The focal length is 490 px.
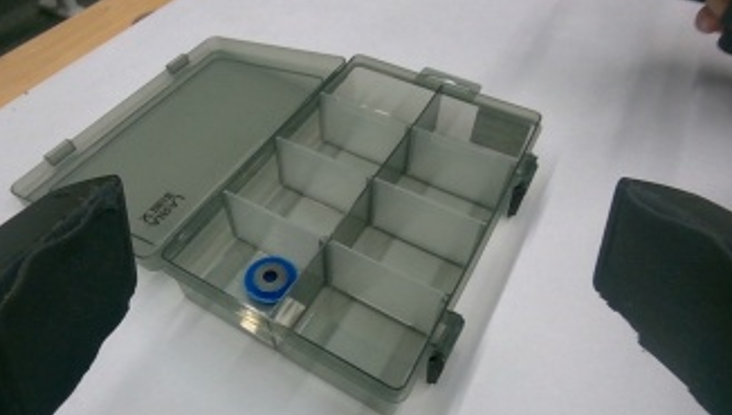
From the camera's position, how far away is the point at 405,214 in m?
0.274

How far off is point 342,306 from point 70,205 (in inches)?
7.79

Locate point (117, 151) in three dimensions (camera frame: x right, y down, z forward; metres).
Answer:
(-0.170, -0.039, 0.322)

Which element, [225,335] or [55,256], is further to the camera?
[225,335]

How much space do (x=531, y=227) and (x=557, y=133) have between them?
3.71 inches

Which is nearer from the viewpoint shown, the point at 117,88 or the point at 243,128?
the point at 243,128

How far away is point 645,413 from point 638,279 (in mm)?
192

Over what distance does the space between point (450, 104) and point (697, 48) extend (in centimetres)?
26.2

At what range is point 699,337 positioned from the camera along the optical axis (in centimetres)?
7.3

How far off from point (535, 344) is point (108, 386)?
0.699 ft

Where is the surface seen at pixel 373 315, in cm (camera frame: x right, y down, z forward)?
(0.4, 5.7, 25.7)

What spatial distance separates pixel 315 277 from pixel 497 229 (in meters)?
0.119

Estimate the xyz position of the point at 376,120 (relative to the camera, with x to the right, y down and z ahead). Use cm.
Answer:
(0.5, -5.4, 30.4)

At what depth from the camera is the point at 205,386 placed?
229 millimetres

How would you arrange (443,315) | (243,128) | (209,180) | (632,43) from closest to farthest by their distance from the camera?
(443,315)
(209,180)
(243,128)
(632,43)

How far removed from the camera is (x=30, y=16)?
164.1cm

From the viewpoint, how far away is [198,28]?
435 mm

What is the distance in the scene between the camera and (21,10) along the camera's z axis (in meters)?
1.667

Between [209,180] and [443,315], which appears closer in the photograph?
[443,315]

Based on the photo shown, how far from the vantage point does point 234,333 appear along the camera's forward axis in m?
0.248

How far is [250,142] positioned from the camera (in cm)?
32.4

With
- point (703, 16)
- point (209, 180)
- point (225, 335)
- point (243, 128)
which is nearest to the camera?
point (225, 335)

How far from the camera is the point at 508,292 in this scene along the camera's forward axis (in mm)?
271
